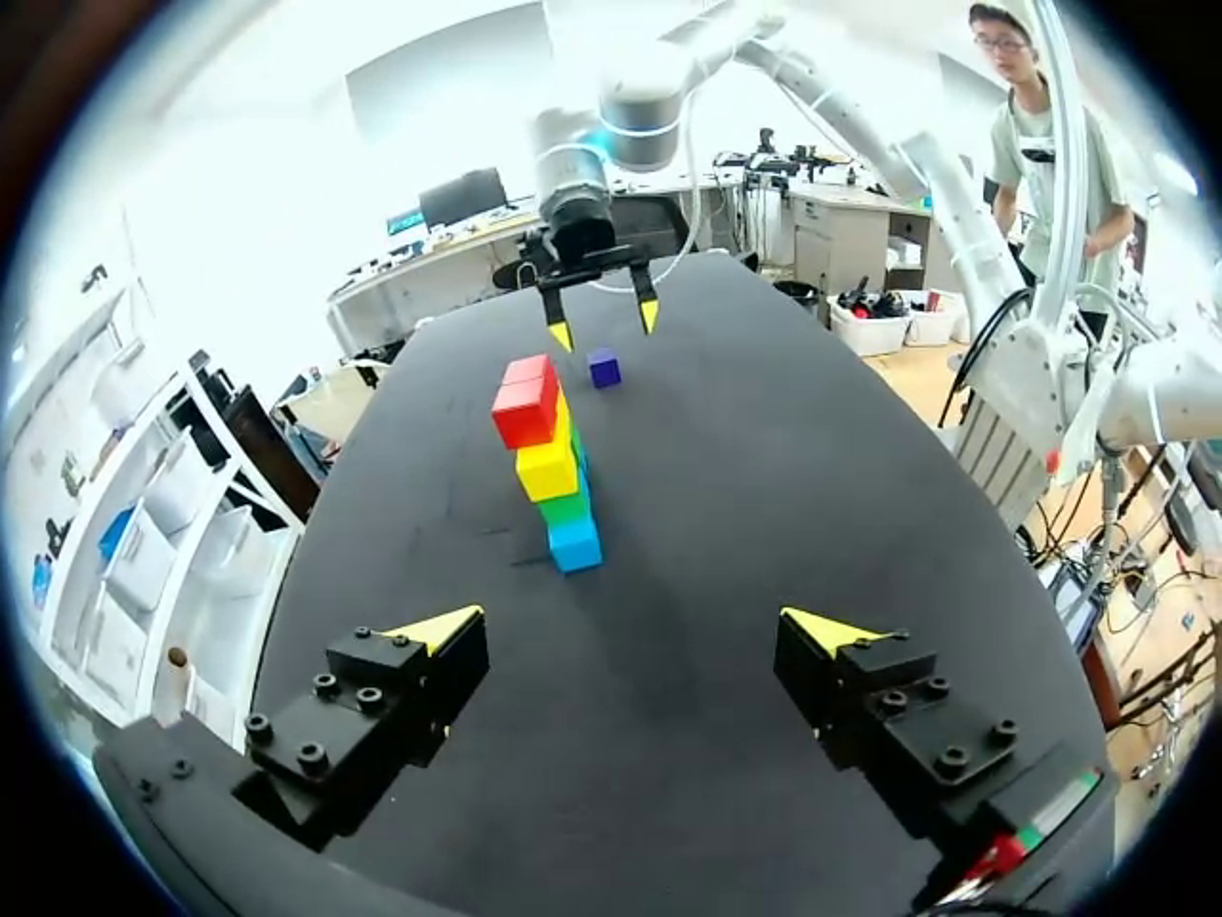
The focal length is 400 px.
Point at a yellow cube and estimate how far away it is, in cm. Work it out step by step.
Position in the image: (545, 467)
Edge pixels: (517, 452), (570, 444)
Size in pixels = √((570 − 517)² + (452 − 444)²) = 54 px
Physical size ≈ 3.3 cm
Depth = focal length × physical size / size in pixels = 400 × 3.3 / 54 = 24.4 cm
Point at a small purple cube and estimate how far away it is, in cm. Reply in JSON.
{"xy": [604, 367], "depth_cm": 42.6}
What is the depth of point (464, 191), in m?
2.157
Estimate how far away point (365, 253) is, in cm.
254.2
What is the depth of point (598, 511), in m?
0.316
